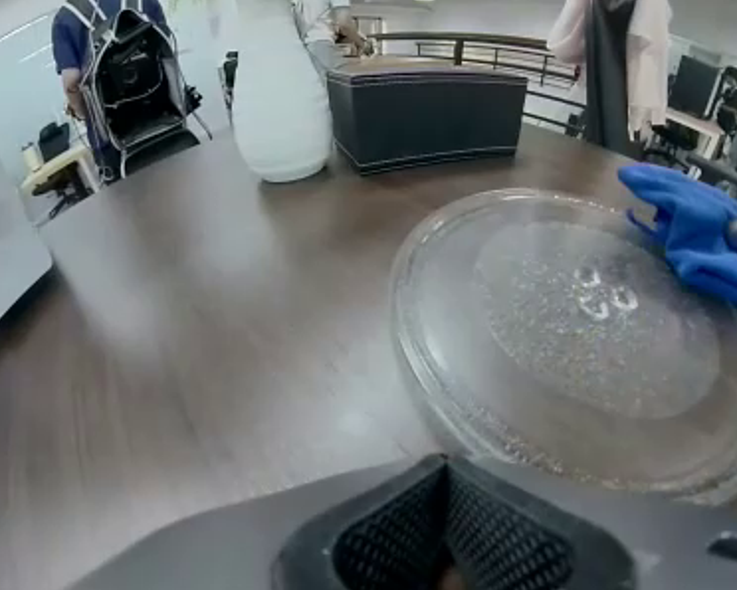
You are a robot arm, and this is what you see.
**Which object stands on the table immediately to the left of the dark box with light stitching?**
A white, rounded container stands immediately to the left of the dark box.

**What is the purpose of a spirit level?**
A spirit level is used to check whether a surface is perfectly horizontal or vertical.

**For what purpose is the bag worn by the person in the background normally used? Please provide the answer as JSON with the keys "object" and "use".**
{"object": "backpack", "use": "carrying belongings on the back"}

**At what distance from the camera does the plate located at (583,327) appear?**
The plate located at (583,327) has a depth from the camera of 13.4 cm.

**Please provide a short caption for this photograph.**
Tabletop view in an office

